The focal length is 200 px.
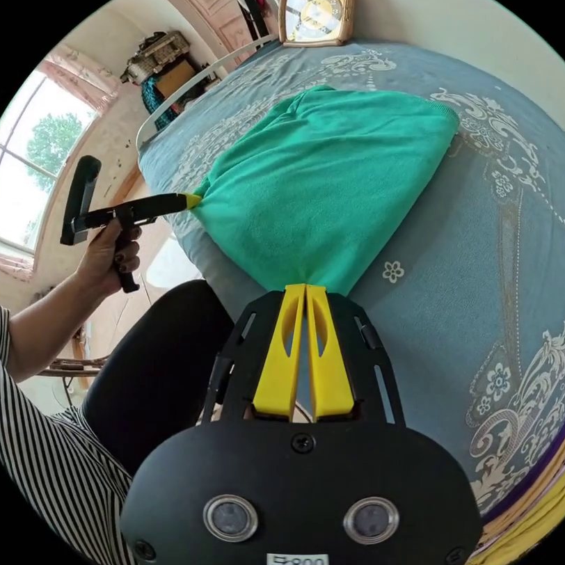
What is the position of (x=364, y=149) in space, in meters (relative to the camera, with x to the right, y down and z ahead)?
(0.102, -0.177, 0.208)

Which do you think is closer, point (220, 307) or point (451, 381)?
point (451, 381)

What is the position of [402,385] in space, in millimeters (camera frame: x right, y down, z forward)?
(123, 107, 159)

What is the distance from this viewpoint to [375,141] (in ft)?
0.673

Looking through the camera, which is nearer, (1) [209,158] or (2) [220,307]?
(2) [220,307]

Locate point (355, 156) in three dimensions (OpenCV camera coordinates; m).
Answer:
(0.088, -0.162, 0.209)

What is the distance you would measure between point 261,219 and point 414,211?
0.188m

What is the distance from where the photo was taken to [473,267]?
15.4 centimetres

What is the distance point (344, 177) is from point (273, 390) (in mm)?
230

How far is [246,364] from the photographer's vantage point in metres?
0.072

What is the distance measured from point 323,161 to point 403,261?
0.519 ft

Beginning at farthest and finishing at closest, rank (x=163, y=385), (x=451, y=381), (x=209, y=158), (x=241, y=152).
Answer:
(x=209, y=158) → (x=241, y=152) → (x=163, y=385) → (x=451, y=381)

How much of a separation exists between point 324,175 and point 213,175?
0.622 ft

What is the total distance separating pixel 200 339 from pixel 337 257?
0.721 feet

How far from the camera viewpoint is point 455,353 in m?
0.144

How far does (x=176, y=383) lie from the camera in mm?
243

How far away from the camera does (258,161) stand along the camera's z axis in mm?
252

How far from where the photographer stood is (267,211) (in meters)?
0.223

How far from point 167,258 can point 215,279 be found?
127.8cm

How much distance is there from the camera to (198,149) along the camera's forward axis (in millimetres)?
442

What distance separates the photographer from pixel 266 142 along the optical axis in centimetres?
28.0

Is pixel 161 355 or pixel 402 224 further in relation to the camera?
pixel 161 355

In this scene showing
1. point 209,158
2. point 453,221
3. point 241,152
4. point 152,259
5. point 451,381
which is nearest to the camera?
point 451,381
